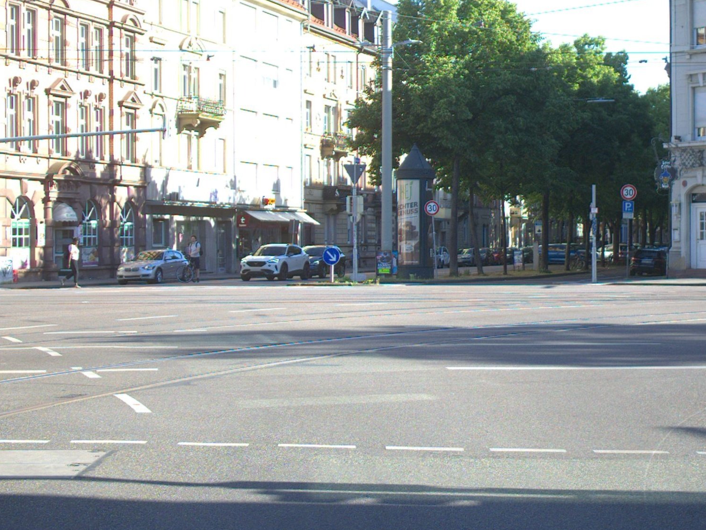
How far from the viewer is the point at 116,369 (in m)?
16.7

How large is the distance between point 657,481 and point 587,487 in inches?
19.1

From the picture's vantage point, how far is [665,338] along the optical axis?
70.7 feet

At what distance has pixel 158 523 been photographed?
8.22 metres

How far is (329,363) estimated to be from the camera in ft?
57.3

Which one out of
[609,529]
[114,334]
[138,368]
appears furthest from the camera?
[114,334]

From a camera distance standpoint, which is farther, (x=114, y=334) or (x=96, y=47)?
(x=96, y=47)

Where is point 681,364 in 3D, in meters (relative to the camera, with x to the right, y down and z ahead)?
(3.63, 1.09, 17.83)

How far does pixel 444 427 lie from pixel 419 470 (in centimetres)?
206

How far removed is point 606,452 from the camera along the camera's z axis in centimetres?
1097

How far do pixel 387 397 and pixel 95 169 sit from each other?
57.0m

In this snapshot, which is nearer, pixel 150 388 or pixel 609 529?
pixel 609 529

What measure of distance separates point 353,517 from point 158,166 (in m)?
69.0

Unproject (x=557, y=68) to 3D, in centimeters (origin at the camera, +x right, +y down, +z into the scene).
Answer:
(874, -832, 6887)

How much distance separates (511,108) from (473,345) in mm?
49713

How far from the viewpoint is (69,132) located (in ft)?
191

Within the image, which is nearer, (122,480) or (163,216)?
(122,480)

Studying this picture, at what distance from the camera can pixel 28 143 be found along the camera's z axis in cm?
6578

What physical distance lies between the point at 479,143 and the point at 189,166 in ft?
58.2

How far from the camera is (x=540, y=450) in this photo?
11005 mm

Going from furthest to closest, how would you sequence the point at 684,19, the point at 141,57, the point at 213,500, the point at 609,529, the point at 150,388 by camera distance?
the point at 141,57, the point at 684,19, the point at 150,388, the point at 213,500, the point at 609,529

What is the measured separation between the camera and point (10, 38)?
6370 centimetres

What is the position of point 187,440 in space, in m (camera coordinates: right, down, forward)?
(-1.14, 1.19, 11.15)
